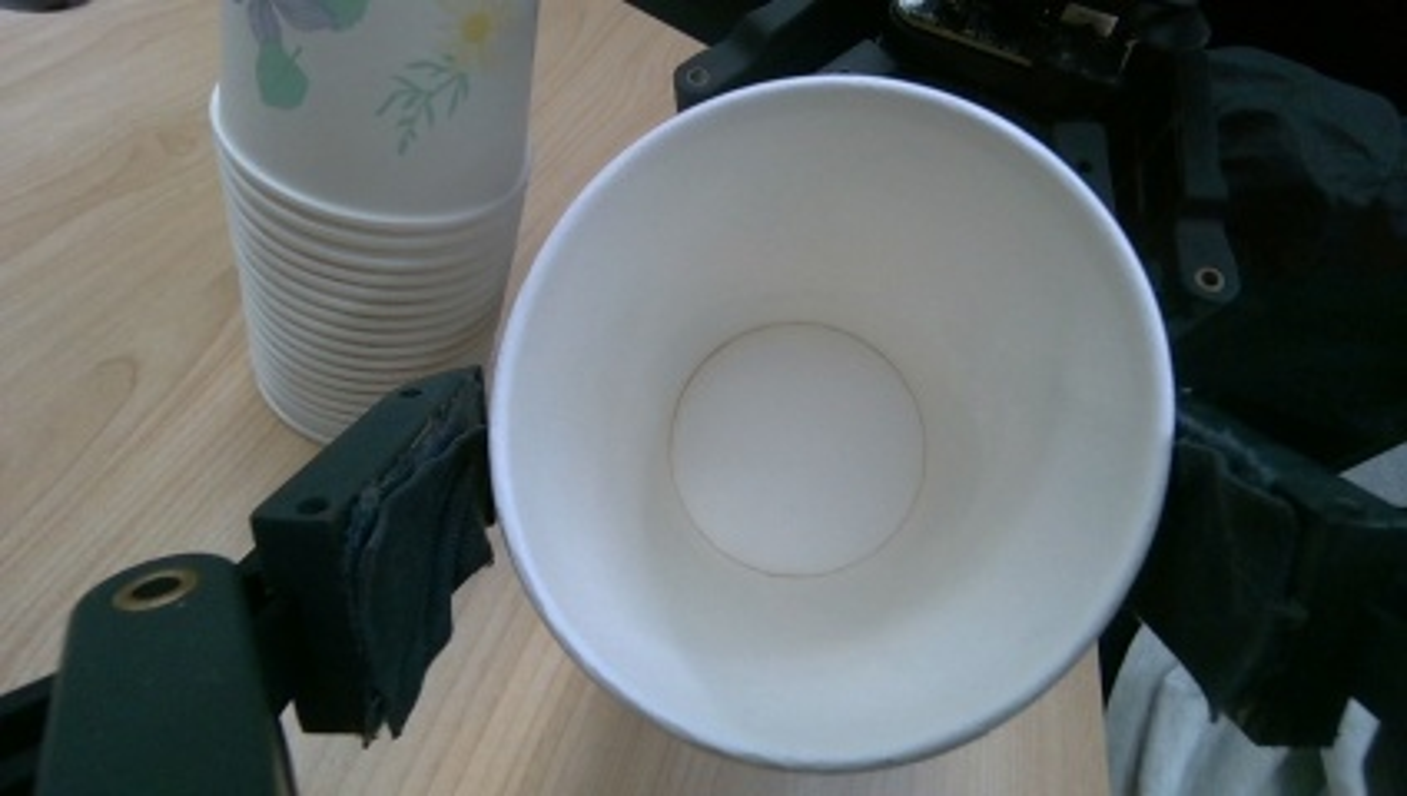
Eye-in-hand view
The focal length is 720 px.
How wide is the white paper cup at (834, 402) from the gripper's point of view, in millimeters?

My estimate is 73 mm.

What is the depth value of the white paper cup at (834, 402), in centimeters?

Looks like 12.4 cm.

